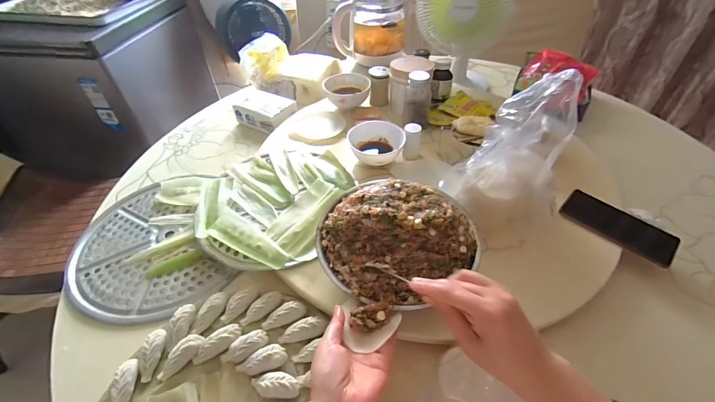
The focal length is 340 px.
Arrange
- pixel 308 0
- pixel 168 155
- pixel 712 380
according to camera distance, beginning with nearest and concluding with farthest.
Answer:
pixel 712 380, pixel 168 155, pixel 308 0

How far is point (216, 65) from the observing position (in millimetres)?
1520

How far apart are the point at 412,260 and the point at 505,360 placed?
178 millimetres

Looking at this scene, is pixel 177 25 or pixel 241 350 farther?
pixel 177 25

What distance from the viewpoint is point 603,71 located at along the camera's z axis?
1.31 meters

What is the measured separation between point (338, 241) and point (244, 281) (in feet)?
0.60

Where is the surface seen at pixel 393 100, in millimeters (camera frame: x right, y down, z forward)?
(81, -228, 769)

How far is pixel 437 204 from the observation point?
0.45 m

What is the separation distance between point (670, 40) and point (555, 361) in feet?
4.57

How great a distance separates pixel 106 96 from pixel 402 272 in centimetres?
111.6

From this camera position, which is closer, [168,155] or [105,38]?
[168,155]

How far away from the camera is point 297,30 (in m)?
1.26

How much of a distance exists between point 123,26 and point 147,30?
93 millimetres

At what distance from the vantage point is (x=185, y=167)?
747 millimetres

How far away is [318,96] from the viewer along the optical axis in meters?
0.86

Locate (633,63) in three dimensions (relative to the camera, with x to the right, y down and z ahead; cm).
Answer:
(104.2, -51.9, 129.1)

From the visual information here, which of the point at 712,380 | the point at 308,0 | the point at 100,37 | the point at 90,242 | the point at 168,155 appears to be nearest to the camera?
the point at 712,380

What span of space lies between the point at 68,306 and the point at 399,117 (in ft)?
2.22

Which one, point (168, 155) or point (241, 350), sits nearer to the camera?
point (241, 350)

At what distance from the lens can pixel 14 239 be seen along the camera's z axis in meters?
0.96

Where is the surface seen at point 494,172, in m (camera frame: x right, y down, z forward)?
(0.206, -0.043, 0.512)

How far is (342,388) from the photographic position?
0.31 m

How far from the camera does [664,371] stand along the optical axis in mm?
482
